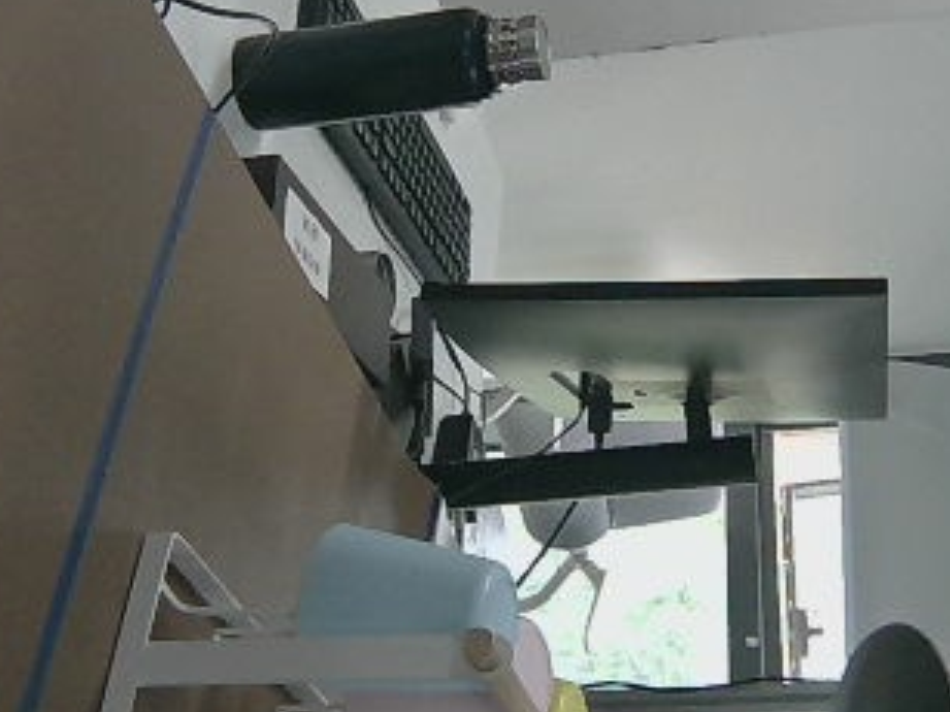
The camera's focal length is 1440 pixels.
The black bottle is roughly 63 mm across.
Relative to the camera, the black bottle sits at a depth of 1009 mm.
The length of the black bottle is about 227 mm.
The distance from the camera to the keyboard is 1328 mm.
